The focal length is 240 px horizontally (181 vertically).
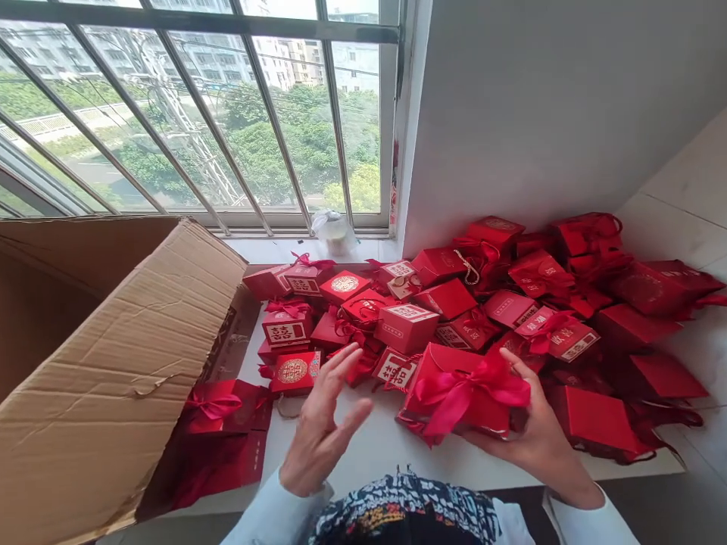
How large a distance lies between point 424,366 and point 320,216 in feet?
1.639

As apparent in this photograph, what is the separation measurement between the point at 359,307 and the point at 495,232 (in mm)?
371

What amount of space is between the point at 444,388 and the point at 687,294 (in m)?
0.498

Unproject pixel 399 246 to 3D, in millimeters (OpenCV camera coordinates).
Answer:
(119, -113, 769)

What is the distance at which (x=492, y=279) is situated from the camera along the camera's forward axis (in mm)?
529

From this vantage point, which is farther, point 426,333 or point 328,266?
point 328,266

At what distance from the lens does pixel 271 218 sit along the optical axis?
81.5 cm

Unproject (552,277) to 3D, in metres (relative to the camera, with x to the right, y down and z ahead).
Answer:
(0.369, 0.013, 0.422)

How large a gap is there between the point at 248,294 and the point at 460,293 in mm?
564

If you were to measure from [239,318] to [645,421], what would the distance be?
0.931 meters

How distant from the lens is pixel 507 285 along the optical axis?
532 millimetres

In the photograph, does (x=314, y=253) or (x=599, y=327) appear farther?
(x=314, y=253)

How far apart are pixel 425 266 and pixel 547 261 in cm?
24.9

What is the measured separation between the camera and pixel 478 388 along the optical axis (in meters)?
0.212

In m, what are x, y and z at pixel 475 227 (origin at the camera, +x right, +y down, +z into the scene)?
(0.251, -0.132, 0.504)

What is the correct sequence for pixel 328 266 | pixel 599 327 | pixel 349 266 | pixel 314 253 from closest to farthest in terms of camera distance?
pixel 599 327
pixel 328 266
pixel 349 266
pixel 314 253

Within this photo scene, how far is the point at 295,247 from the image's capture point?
0.955 metres

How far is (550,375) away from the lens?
18.99 inches

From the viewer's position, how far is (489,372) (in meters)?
0.226

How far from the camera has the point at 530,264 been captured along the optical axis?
17.63 inches

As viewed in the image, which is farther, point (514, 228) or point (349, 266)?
point (349, 266)

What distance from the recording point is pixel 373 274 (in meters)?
0.719

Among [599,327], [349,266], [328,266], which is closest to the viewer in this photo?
[599,327]
